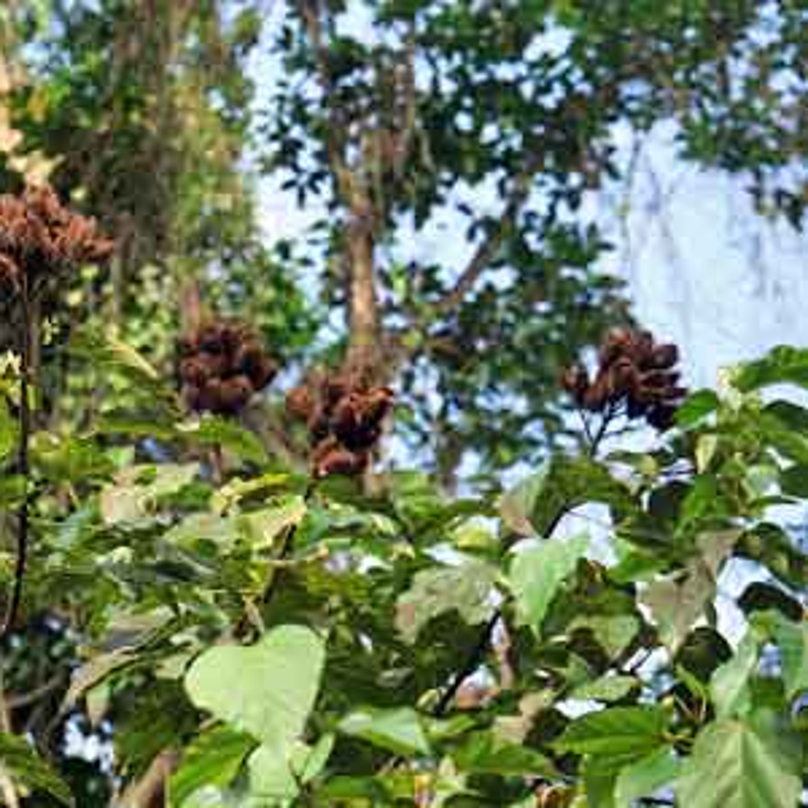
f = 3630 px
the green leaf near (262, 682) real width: 0.1 meters
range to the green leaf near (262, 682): 2.8 meters
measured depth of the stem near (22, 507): 3.1 meters
